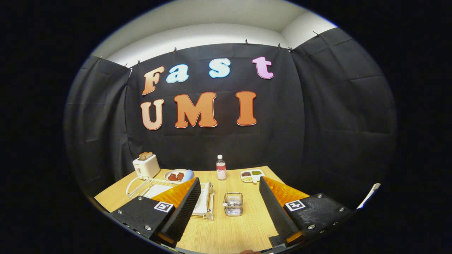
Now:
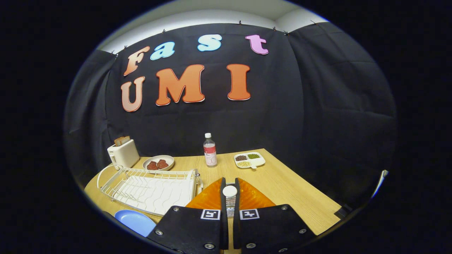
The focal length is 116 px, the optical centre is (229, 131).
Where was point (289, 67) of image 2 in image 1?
[292, 91]
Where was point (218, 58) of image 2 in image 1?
[228, 85]
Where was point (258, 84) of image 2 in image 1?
[263, 110]
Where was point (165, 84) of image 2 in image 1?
[183, 109]
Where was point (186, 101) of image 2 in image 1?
[202, 126]
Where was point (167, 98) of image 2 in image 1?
[185, 122]
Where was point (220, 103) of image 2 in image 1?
[230, 128]
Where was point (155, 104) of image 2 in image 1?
[174, 126]
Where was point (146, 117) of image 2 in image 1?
[166, 136]
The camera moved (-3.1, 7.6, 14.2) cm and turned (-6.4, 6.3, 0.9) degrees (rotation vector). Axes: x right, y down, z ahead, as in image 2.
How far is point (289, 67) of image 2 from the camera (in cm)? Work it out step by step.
Same point in image 1: (292, 91)
Lens distortion: too large to triangulate
Depth ≈ 66.9 cm
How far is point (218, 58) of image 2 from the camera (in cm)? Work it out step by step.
Same point in image 1: (228, 85)
Lens distortion: too large to triangulate
Depth ≈ 63.5 cm
